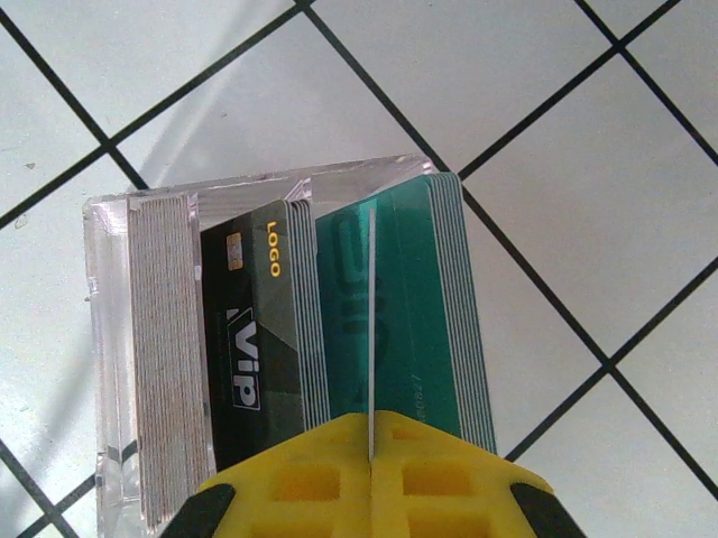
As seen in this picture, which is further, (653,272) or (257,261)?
(653,272)

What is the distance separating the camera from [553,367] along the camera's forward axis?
0.595 feet

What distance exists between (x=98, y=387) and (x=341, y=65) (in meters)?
0.161

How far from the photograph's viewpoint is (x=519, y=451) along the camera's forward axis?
0.177 metres

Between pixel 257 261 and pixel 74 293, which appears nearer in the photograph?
pixel 257 261

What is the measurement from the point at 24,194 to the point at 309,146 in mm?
113

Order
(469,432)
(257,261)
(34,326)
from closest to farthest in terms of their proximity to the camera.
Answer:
(469,432) → (257,261) → (34,326)

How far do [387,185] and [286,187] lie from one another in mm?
28

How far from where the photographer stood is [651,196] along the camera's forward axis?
0.627 ft

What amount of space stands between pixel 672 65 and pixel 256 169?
0.191 meters

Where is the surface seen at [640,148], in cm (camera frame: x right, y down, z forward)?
(12.4, -5.5, 19.3)

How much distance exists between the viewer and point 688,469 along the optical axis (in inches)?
7.14

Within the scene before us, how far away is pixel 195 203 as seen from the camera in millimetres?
123

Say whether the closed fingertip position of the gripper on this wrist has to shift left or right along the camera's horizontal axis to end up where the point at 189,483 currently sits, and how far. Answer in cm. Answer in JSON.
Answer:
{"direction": "left", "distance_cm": 4.6}

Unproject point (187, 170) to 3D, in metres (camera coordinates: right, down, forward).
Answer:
(-0.069, -0.041, 0.178)

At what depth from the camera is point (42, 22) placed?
0.179 meters

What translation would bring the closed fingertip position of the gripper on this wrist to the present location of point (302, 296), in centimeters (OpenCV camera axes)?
(-1.7, -2.8, 2.4)

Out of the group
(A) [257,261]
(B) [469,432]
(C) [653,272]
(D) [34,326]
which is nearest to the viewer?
(B) [469,432]

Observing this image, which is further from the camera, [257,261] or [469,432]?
[257,261]

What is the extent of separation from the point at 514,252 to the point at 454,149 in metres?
0.050

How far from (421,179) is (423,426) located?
0.194ft

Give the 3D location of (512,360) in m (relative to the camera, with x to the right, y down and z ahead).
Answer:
(0.063, 0.035, 0.180)

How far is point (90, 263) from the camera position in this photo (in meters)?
0.171

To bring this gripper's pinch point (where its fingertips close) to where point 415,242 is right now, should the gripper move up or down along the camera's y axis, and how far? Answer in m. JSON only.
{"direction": "up", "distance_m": 0.042}

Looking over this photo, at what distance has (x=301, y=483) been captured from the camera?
7.2 cm

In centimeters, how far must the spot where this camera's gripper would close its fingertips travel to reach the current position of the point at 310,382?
2.7

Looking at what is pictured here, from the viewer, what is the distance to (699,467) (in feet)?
0.597
